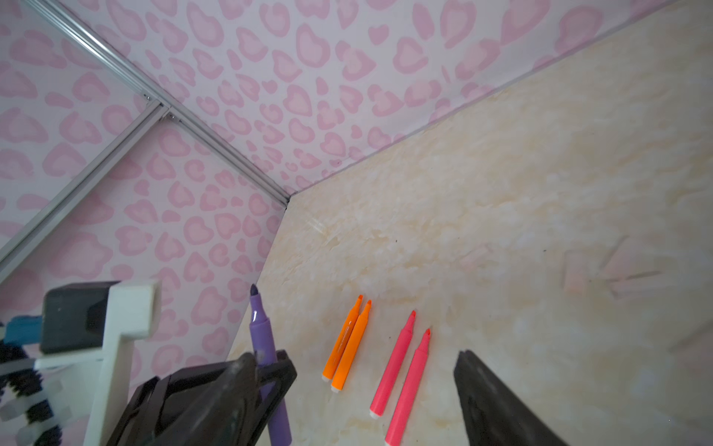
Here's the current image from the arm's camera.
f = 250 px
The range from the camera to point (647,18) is 13.2 inches.
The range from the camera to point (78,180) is 18.9 inches.
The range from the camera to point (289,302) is 20.6 inches.
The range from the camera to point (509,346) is 9.8 inches.
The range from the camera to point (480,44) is 17.0 inches.
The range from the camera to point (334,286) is 18.1 inches.
